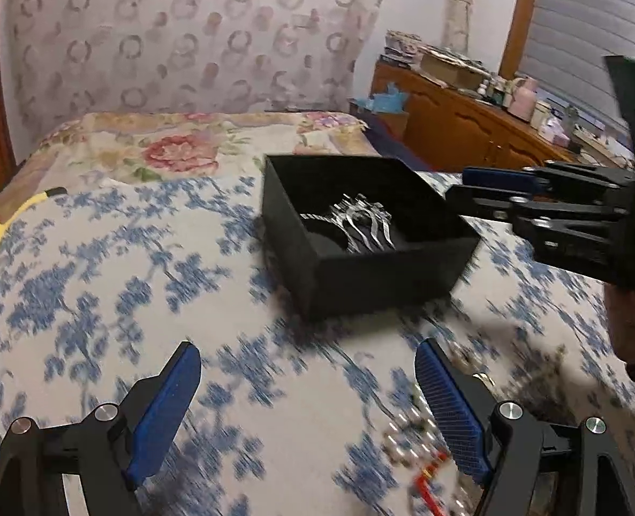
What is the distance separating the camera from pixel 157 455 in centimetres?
6.8

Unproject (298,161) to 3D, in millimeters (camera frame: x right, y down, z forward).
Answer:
(-16, -80, 265)

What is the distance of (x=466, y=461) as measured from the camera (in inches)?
2.65

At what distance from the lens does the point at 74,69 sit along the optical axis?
1264 mm

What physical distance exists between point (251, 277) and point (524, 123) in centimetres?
176.7

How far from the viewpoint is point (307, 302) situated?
0.628 feet

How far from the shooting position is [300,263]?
19.3 cm

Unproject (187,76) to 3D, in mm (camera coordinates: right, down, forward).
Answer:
(-765, -1081, 1636)

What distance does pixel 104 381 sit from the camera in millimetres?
147

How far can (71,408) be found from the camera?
0.13m

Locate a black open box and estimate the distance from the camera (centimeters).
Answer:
[379, 264], 18.8 centimeters

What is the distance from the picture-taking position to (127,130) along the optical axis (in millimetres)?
1021

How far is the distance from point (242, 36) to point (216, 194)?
1.83 metres

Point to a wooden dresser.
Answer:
(470, 124)

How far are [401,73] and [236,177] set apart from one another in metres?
1.96

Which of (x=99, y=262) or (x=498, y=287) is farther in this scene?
(x=498, y=287)

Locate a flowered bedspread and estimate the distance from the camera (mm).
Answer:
[181,141], 1027 mm

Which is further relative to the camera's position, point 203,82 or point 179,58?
point 203,82

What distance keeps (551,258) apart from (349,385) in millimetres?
127

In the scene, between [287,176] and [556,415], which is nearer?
[556,415]

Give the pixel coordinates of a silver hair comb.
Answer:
(363,226)
